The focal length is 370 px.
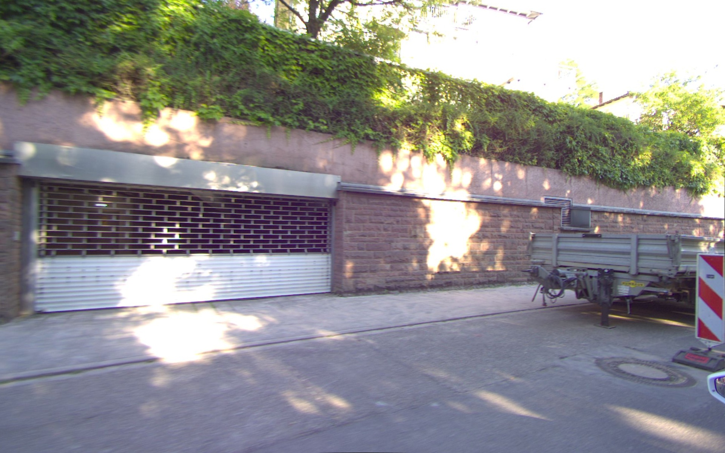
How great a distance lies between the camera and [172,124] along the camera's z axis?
707 cm

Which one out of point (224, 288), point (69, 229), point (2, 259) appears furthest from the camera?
point (69, 229)

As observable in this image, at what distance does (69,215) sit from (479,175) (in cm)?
1320

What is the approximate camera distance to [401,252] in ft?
29.4

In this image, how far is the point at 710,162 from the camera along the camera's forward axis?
17.1 metres

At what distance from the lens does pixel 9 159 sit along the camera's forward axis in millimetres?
5451

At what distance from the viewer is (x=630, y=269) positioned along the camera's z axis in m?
5.93

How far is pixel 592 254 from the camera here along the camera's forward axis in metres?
6.52

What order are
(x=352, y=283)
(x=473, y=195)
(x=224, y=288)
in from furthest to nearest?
(x=473, y=195)
(x=352, y=283)
(x=224, y=288)

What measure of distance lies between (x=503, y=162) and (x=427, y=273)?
4668mm

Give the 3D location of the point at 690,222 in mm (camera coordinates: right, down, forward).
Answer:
(13710, -266, 15672)

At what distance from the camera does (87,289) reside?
6321 mm

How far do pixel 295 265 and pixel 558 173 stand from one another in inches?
387

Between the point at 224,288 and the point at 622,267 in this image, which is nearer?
the point at 622,267

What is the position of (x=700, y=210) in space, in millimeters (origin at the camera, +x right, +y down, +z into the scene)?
(15398, -809, 17090)

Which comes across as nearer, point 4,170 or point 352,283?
point 4,170

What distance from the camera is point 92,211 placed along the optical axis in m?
12.6

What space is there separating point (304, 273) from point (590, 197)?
1122 cm

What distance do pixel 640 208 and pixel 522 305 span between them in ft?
37.3

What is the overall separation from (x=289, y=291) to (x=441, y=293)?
346cm

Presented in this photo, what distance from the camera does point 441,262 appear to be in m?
9.59

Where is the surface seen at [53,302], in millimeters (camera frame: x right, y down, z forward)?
(-5113, 1154, 6093)
